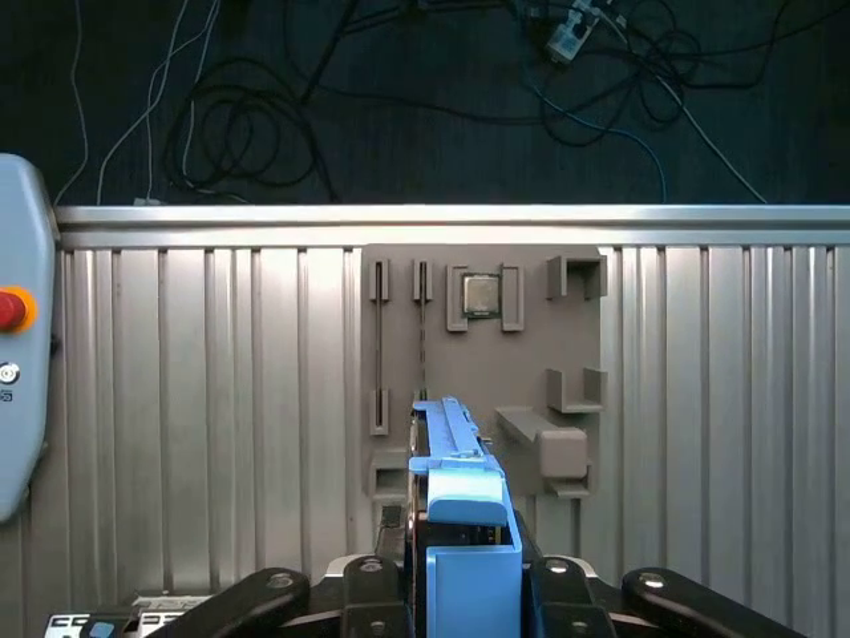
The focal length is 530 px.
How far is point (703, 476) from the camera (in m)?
0.472
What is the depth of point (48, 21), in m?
1.286
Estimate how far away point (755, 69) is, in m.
1.322
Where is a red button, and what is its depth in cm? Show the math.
Position in the image: (13, 309)
Edges: (13, 294), (13, 330)
Size in pixels = 330 - 294 = 36 px
Physical size: about 2.8 cm
Depth = focal length * physical size / size in pixels = 530 * 2.8 / 36 = 41.2 cm
